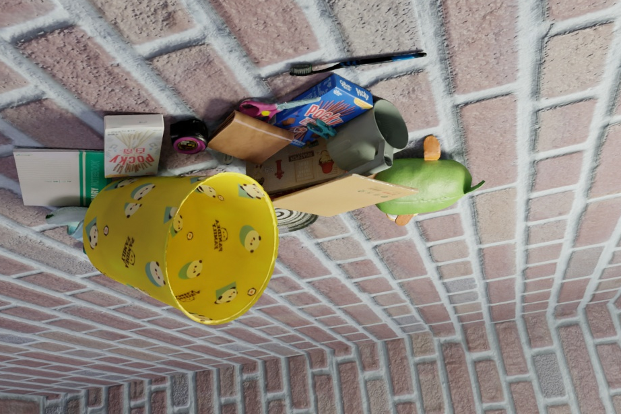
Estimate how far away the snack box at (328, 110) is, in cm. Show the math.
Edge pixels: (269, 121), (372, 96)
Actual size parallel to the image plane ≈ 16.0 cm
Size in pixels = sqrt((372 - 269)^2 + (121 - 96)^2) = 106 px
Focal length ≈ 620 px
Depth = focal length * actual size / size in pixels = 620 * 16.0 / 106 = 93.6 cm
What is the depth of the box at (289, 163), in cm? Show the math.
Edge pixels: (245, 174), (326, 148)
Actual size parallel to the image plane ≈ 14.4 cm
Size in pixels = sqrt((326 - 245)^2 + (174 - 148)^2) = 85 px
Depth = focal length * actual size / size in pixels = 620 * 14.4 / 85 = 105.0 cm
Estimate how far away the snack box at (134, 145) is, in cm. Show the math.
Edge pixels: (133, 114), (133, 176)
Actual size parallel to the image plane ≈ 9.7 cm
Size in pixels = 176 - 114 = 62 px
Depth = focal length * actual size / size in pixels = 620 * 9.7 / 62 = 97.0 cm
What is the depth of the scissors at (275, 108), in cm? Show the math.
Edge pixels: (239, 103), (318, 101)
Actual size parallel to the image plane ≈ 11.5 cm
Size in pixels = sqrt((318 - 239)^2 + (103 - 101)^2) = 79 px
Depth = focal length * actual size / size in pixels = 620 * 11.5 / 79 = 90.3 cm
